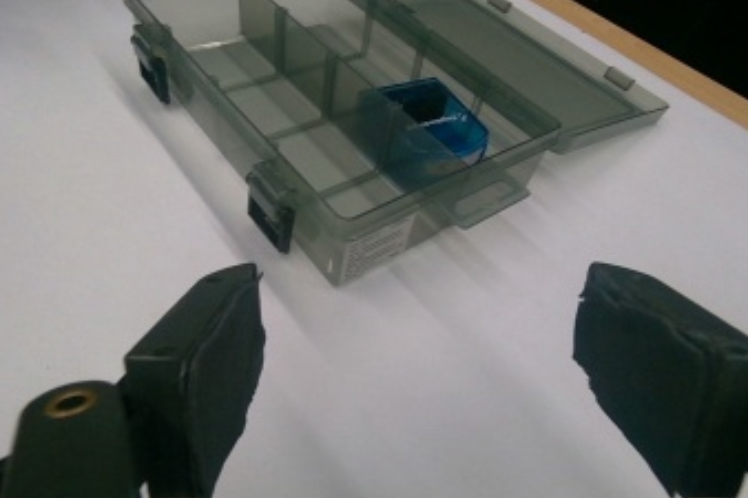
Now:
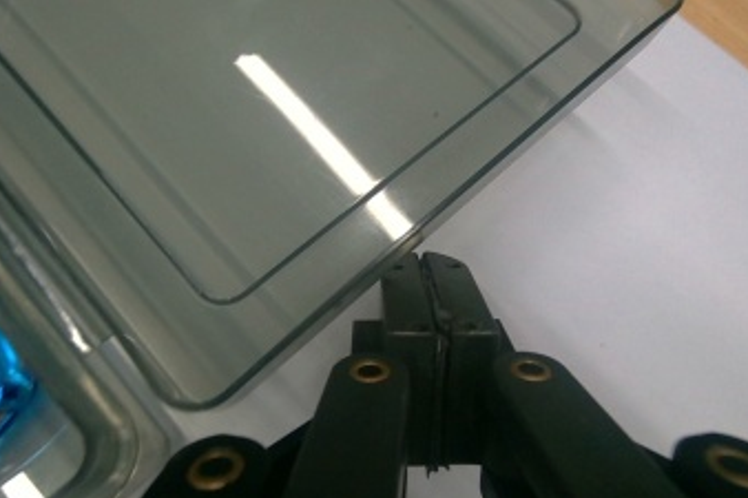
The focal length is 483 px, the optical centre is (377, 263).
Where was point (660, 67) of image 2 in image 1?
[683, 109]
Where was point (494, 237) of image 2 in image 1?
[625, 150]
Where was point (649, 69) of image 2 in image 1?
[678, 109]
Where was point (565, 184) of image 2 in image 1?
[650, 139]
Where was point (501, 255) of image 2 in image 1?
[629, 155]
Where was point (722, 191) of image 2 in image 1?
[718, 150]
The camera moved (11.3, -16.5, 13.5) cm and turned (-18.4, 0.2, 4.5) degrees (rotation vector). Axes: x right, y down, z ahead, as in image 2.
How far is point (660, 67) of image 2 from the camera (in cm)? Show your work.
Same point in image 1: (683, 109)
Lens distortion: small
Without the rotation = (683, 109) rotated by (18.4, -0.2, -4.5) degrees = (716, -119)
Shift in y = -119 − 67 = -186 px
Pixels from centre = -119 − 263 = -382 px
Depth = (focal length × move down − pixels from centre × move ahead) / shift = (483 × (-16.5) − (-382) × 13.5) / (-186) = (-7969.5 − (-5157)) / (-186) = -2812.5 / (-186) = 15.1 cm
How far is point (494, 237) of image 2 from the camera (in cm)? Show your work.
Same point in image 1: (625, 150)
Lens distortion: small
Without the rotation = (625, 150) rotated by (18.4, -0.2, -4.5) degrees = (642, -57)
Shift in y = -57 − 237 = -294 px
Pixels from centre = -57 − 263 = -320 px
Depth = (focal length × move down − pixels from centre × move ahead) / shift = (483 × (-16.5) − (-320) × 13.5) / (-294) = (-7969.5 − (-4320)) / (-294) = -3649.5 / (-294) = 12.4 cm
